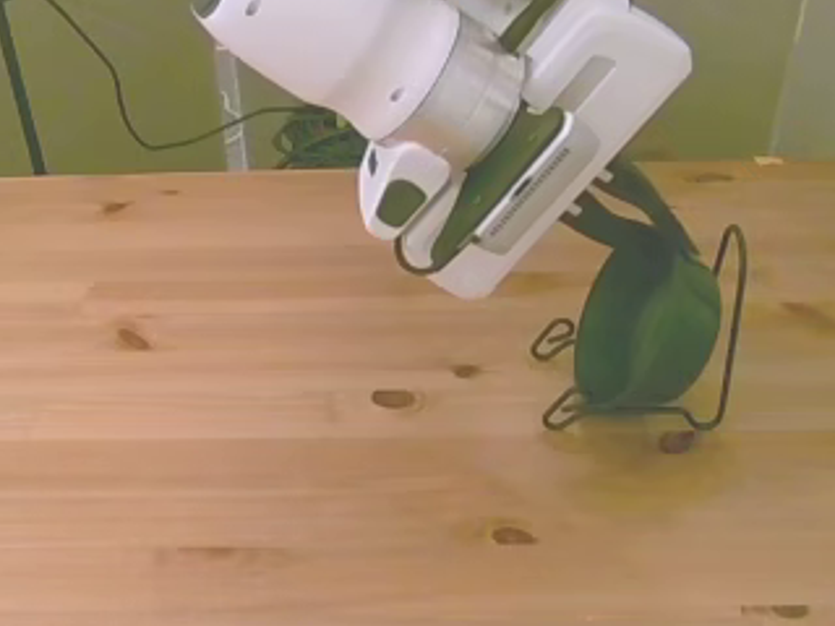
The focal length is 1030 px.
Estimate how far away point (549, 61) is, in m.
0.55
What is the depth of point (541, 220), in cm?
60.7
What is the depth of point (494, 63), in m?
0.54
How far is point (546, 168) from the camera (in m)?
0.59
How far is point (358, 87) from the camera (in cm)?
53.0
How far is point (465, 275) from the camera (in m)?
0.63
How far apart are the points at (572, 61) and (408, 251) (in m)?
0.14
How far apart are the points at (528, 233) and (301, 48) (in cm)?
18.8
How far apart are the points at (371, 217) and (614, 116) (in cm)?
14.6
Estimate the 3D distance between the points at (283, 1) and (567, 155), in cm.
19.0
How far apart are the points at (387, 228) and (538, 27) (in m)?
0.14
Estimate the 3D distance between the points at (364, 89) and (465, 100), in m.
0.05
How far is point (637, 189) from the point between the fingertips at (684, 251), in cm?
6.9
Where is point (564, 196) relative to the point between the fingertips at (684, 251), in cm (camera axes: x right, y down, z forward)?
-8.6, -3.2, -4.8
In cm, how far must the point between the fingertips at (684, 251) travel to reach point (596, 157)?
10.9
